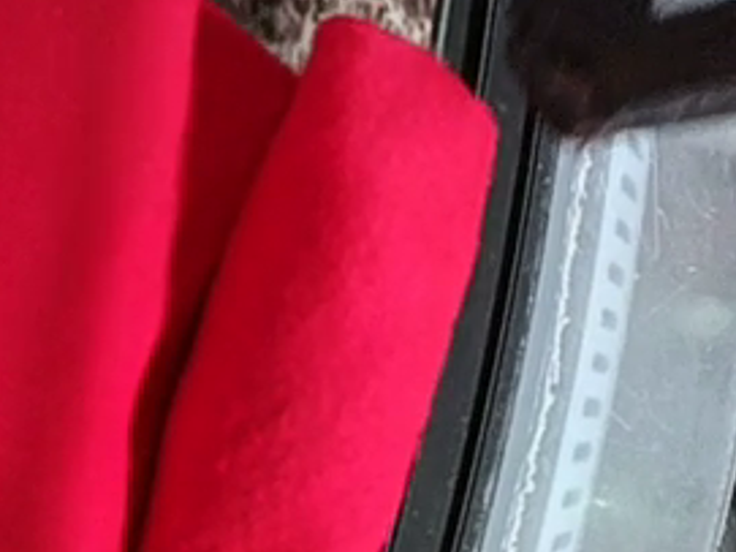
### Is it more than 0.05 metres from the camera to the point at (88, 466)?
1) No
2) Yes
2

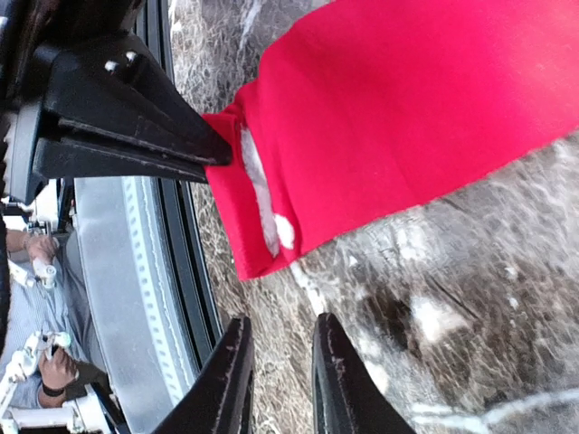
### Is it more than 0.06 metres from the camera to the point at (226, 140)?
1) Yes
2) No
1

